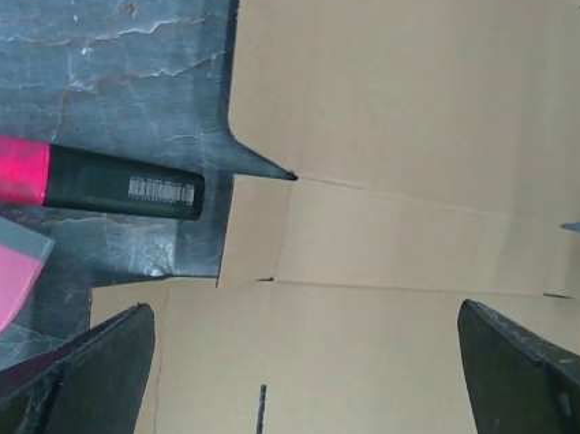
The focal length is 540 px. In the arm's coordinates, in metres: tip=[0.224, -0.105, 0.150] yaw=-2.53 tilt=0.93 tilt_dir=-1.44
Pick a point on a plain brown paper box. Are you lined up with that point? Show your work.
Plain brown paper box: at (422, 67)
Going straight down, the gripper lands at: (156, 262)
Gap right in the picture ≈ 0.177 m
Gap up in the picture ≈ 0.119 m
Picture right, in the arm's axes = (cos(yaw), sin(yaw)) = (cos(-2.53), sin(-2.53)) = (-0.819, -0.574)
Picture up, in the arm's axes = (-sin(yaw), cos(yaw)) = (0.574, -0.819)
Move = gap right × picture right + gap up × picture up = 0.177 × (-0.819, -0.574) + 0.119 × (0.574, -0.819) = (-0.077, -0.199) m
Target = tip + move = (0.224, -0.105) + (-0.077, -0.199) = (0.147, -0.304) m
Length of the move = √((-0.077)² + (-0.199)²) = 0.213 m
Lined up (within 0.02 m)? 0.213 ≥ 0.02, so no
